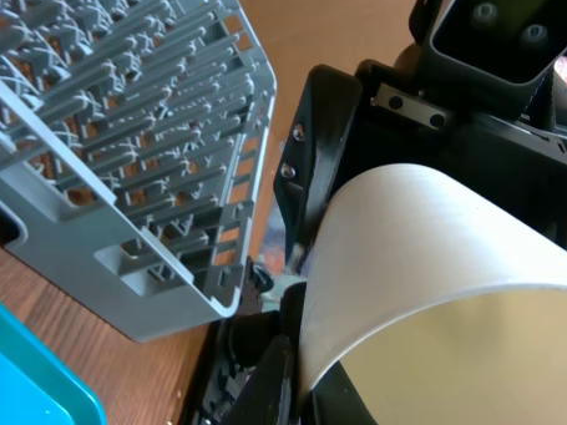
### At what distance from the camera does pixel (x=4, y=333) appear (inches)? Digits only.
11.1

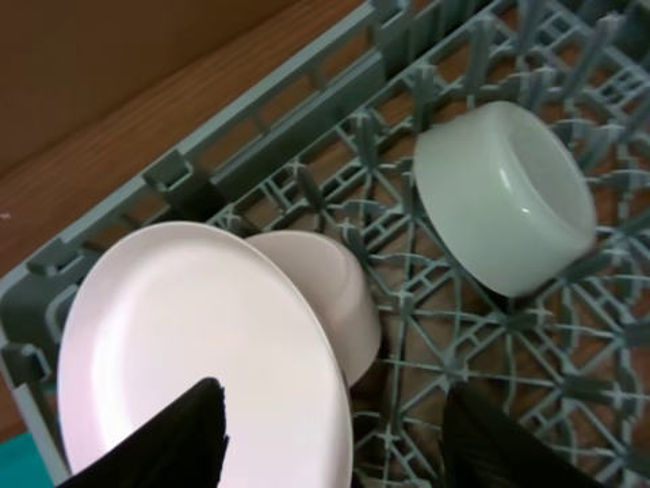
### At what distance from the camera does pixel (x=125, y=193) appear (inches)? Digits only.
11.2

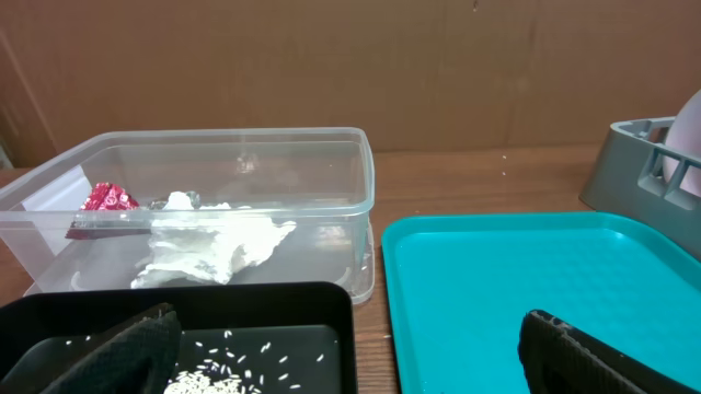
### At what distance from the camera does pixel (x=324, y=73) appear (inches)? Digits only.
21.7

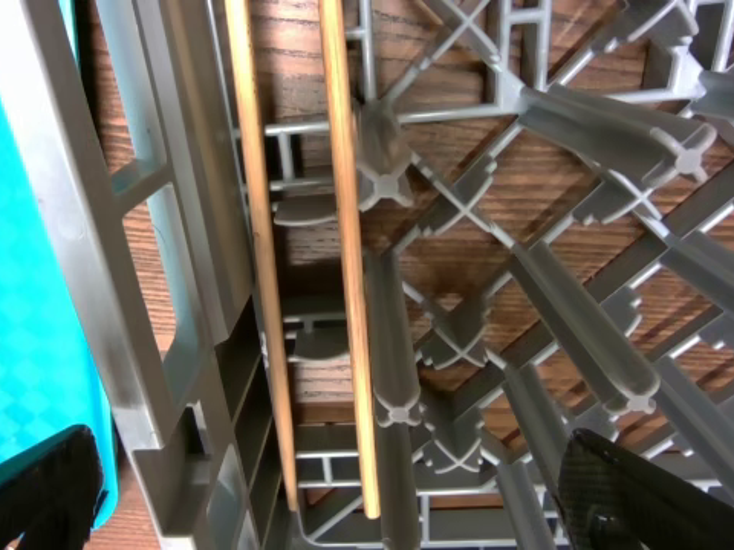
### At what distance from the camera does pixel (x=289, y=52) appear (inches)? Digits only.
6.4

